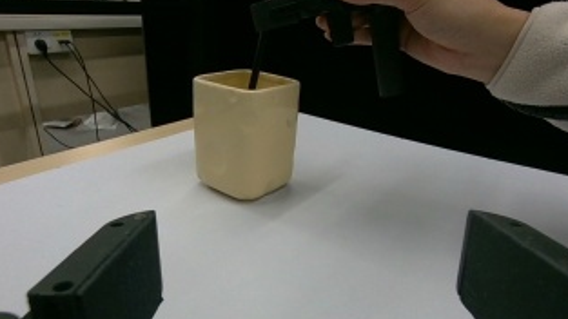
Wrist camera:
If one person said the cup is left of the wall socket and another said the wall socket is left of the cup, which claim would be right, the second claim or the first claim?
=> the second claim
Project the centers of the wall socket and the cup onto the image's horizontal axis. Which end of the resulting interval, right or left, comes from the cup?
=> right
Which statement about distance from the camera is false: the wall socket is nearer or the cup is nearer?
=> the wall socket is nearer
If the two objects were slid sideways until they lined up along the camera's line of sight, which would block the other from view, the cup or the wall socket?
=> the cup
